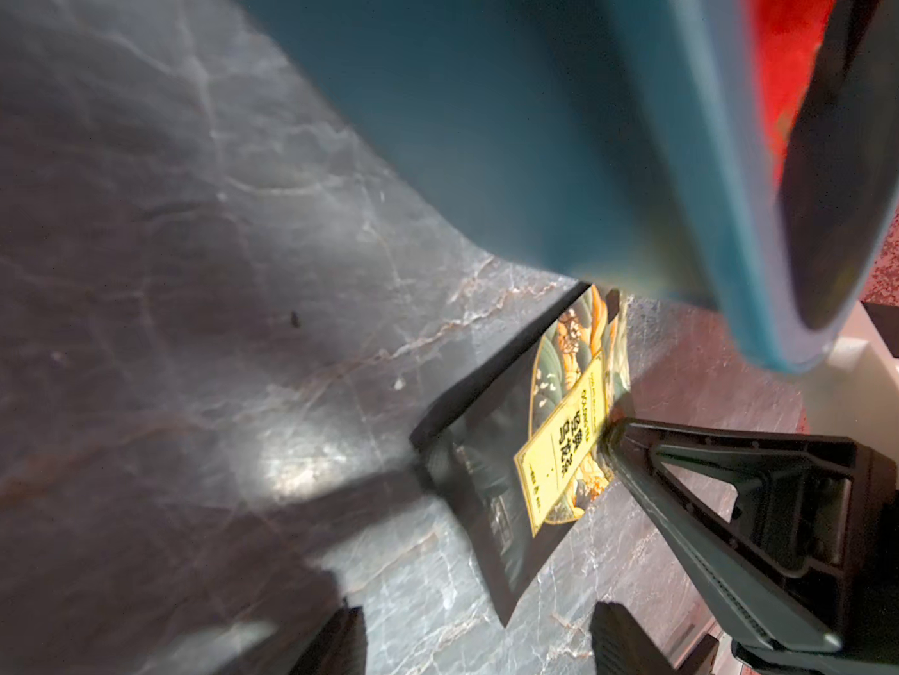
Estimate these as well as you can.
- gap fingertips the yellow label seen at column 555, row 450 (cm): 5.7
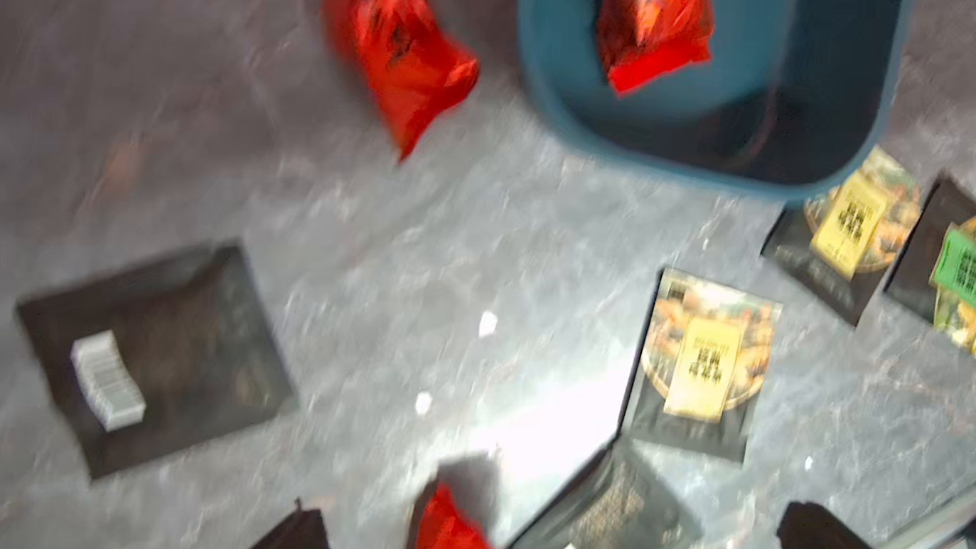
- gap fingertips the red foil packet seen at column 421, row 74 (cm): 15.5
